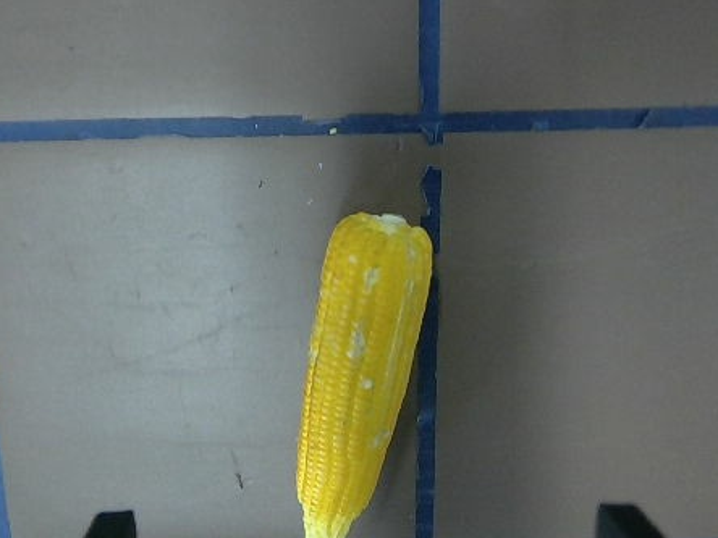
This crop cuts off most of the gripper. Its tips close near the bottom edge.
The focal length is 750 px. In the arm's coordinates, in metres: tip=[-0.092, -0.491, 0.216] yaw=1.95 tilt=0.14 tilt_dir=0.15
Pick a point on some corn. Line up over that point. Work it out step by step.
Corn: at (374, 285)
Where the gripper would land: (342, 283)
Error right in the image ≈ 0.015 m
Error up in the image ≈ -0.001 m
Image right, in the arm's axes = (cos(yaw), sin(yaw)) = (cos(1.95), sin(1.95)) = (-0.370, 0.929)
Image up, in the arm's axes = (-sin(yaw), cos(yaw)) = (-0.929, -0.370)
Move = error right * image right + error up * image up = 0.015 * (-0.370, 0.929) + (-0.001) * (-0.929, -0.370) = (-0.005, 0.014) m
Goal = tip + move = (-0.092, -0.491) + (-0.005, 0.014) = (-0.097, -0.477) m
Length of the move = sqrt((-0.005)^2 + 0.014^2) = 0.015 m
Lined up already (within 0.02 m)? 0.015 < 0.02, so yes
